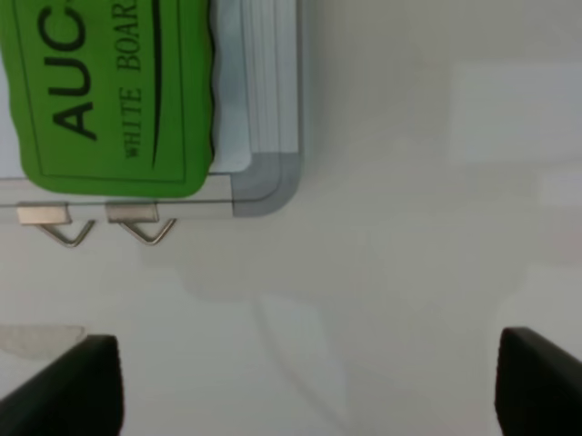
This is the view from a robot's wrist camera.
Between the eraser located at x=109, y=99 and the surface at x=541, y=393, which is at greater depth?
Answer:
the eraser located at x=109, y=99
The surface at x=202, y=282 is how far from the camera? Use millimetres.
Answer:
239 mm
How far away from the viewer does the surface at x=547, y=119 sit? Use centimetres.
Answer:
21.2 cm
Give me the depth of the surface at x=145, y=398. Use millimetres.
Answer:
269 mm
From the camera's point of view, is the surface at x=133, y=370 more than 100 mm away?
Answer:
yes
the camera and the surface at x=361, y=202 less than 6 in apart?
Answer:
no
